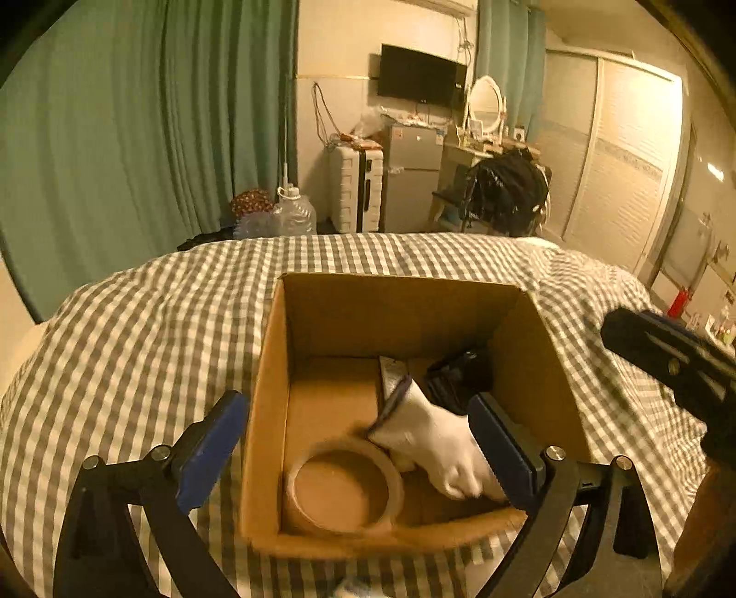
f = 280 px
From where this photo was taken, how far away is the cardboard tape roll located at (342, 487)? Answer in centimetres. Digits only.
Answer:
19.8
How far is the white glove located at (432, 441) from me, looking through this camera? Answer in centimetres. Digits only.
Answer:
17.7
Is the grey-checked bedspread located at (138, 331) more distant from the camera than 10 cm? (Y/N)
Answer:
Y
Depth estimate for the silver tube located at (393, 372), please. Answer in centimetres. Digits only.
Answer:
27.3
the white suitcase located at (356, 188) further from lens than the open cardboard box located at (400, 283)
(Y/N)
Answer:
Y
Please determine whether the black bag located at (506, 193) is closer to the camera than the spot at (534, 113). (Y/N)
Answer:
Y
